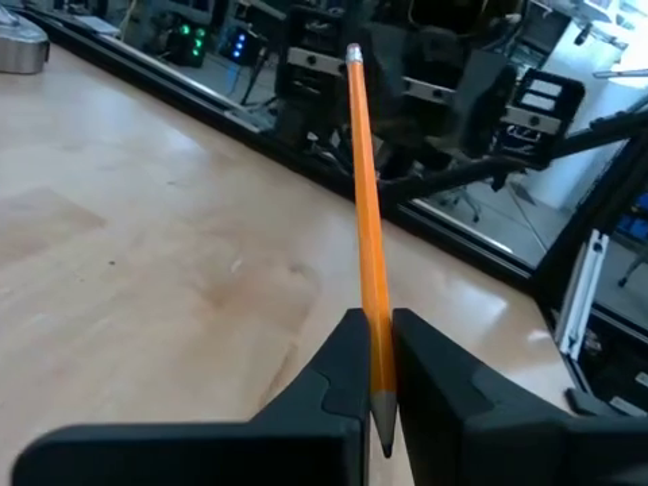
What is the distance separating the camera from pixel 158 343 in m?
0.211

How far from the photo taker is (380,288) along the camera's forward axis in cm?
10.7

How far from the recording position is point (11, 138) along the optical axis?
1.037 feet

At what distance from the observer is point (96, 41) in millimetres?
578

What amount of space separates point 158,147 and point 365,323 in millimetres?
373

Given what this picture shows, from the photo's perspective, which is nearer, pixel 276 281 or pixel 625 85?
pixel 276 281

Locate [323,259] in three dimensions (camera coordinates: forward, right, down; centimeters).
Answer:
(36.4, 0.0, 1.4)

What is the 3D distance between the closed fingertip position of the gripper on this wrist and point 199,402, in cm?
11.8

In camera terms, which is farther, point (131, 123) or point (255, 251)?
point (131, 123)

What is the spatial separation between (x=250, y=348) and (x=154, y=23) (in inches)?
197.54

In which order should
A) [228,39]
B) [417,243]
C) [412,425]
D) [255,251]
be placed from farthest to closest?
[228,39], [417,243], [255,251], [412,425]

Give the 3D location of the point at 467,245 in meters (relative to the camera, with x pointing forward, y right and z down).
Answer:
(0.516, 0.171, 0.002)

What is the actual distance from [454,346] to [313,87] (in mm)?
236

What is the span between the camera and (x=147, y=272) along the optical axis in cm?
25.4

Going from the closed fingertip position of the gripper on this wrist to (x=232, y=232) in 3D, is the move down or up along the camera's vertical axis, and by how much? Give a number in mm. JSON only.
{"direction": "up", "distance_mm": 28}

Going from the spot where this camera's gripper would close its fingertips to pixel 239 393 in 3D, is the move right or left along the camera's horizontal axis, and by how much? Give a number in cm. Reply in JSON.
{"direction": "left", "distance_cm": 5.2}

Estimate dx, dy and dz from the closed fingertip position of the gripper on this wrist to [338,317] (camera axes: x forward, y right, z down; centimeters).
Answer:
(18.9, -0.3, 3.1)

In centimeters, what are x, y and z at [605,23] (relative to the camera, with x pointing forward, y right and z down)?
(375.6, 246.8, -192.3)

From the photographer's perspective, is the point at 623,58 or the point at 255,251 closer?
the point at 255,251

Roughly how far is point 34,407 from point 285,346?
4.82 inches

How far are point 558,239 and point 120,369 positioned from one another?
18.65 inches

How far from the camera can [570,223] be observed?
488 mm

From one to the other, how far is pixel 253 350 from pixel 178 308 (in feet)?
0.153

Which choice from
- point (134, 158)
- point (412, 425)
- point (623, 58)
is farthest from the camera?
point (623, 58)

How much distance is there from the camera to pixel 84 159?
0.334 meters

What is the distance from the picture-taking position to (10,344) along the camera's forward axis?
0.584 feet

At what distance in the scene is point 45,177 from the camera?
29.2 cm
